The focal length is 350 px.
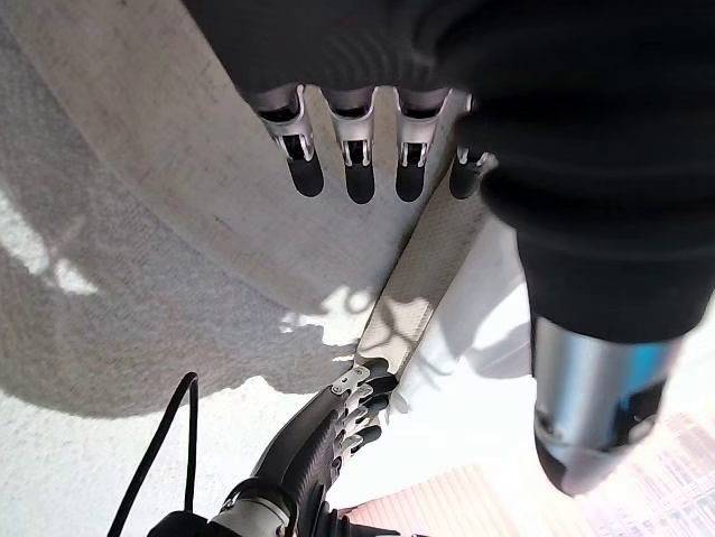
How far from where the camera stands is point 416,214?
0.31 meters

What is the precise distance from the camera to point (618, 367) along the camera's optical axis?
0.07 metres

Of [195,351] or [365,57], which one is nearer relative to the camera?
[365,57]

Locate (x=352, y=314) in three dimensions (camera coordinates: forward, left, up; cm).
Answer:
(34.4, 0.5, -4.6)

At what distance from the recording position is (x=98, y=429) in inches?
12.49

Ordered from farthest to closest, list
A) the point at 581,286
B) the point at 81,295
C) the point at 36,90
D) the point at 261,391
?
the point at 261,391 → the point at 81,295 → the point at 36,90 → the point at 581,286

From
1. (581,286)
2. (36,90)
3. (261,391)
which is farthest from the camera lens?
(261,391)

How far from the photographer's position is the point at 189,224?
0.816 ft

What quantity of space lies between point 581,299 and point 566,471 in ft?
0.18

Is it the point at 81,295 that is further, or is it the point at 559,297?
the point at 81,295

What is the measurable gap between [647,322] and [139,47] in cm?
25.2

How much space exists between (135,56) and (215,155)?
0.201 ft

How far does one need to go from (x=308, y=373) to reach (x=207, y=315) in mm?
129

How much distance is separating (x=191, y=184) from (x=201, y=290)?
8.3 centimetres

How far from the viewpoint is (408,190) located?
7.63 inches

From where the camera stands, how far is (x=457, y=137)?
73 mm

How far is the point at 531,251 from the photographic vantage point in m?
0.07

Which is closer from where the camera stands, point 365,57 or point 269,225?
point 365,57

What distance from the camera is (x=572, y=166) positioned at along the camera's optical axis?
0.173ft

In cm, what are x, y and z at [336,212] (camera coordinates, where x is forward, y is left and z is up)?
(28.3, 1.6, 4.4)

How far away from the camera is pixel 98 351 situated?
0.28m

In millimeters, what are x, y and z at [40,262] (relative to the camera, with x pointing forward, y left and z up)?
(236, 208, 3)
